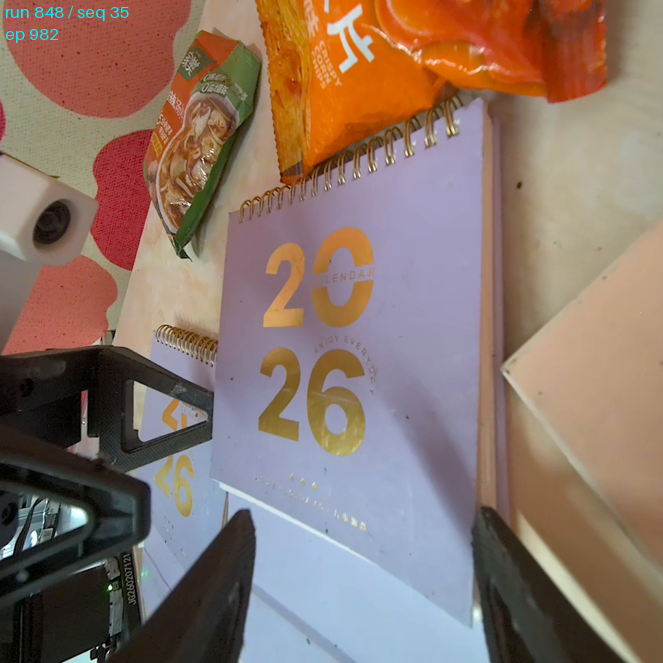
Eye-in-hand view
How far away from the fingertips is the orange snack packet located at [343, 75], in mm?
Approx. 136 millimetres
